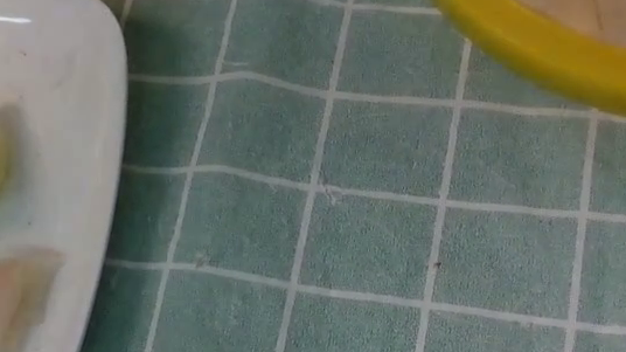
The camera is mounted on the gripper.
1. How far does the surface at (105, 46) lie from the point of view of this shot?
A: 64.9 centimeters B: 41.2 centimeters
B
2. From this vantage point, how far off is the surface at (152, 34)?
A: 43.7 centimeters B: 15.0 centimeters C: 25.6 centimeters
A
3. Please report the distance between the lens and the surface at (340, 270).
A: 37.9 centimeters B: 24.8 centimeters
A
4. Which is the far one, the surface at (474, 281) or the surface at (258, 16)?
A: the surface at (474, 281) B: the surface at (258, 16)
B
5. Give the 3D distance separating the surface at (152, 34) and the surface at (342, 139).
A: 9.5 centimeters B: 17.1 centimeters
A
